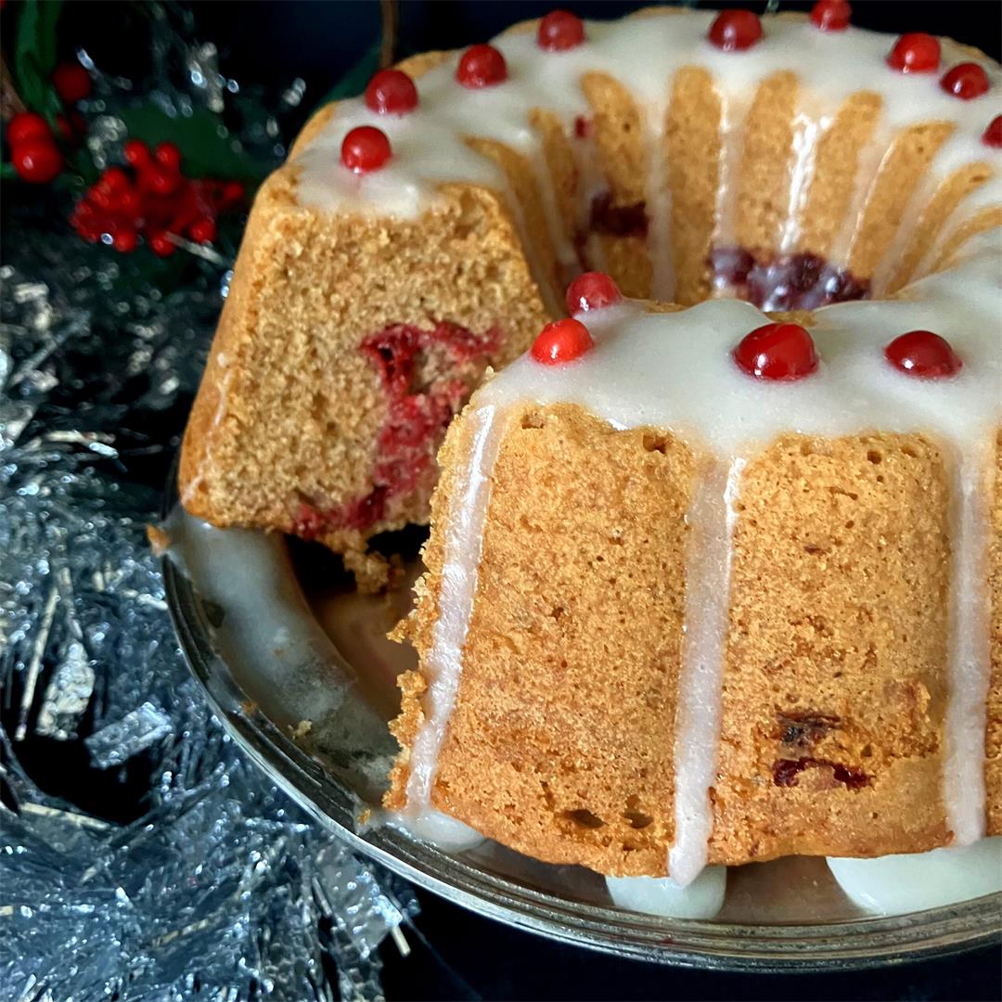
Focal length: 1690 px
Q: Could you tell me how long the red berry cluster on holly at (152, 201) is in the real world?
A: 48 mm
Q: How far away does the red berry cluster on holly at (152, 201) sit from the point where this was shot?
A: 479 mm
